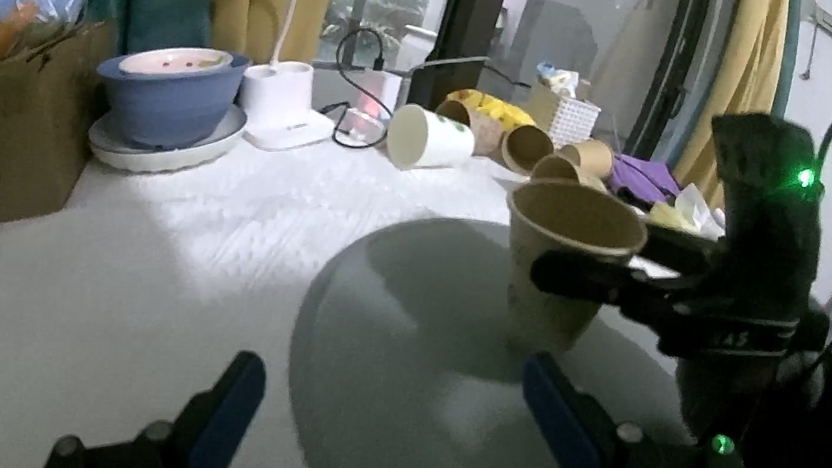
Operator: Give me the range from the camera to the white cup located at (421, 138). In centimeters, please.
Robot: Looks like 35.6 cm.
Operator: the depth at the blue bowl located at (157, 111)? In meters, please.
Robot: The depth is 0.246 m.
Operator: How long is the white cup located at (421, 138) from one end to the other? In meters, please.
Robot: close to 0.099 m
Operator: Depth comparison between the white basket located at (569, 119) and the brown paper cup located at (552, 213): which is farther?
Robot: That would be the white basket.
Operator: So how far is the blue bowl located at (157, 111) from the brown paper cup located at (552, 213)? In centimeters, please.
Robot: Around 31.5 cm.
